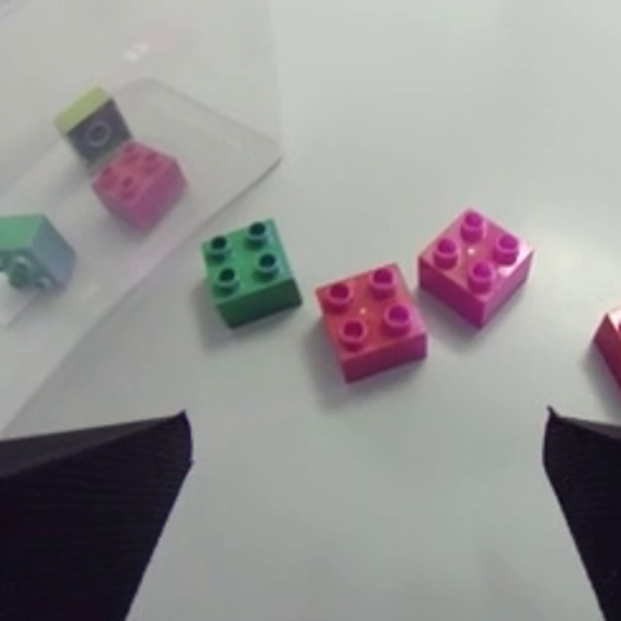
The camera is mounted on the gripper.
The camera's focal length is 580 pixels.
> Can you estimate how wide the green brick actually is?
Somewhere near 3.2 cm.
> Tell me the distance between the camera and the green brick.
It's about 21.5 cm away.
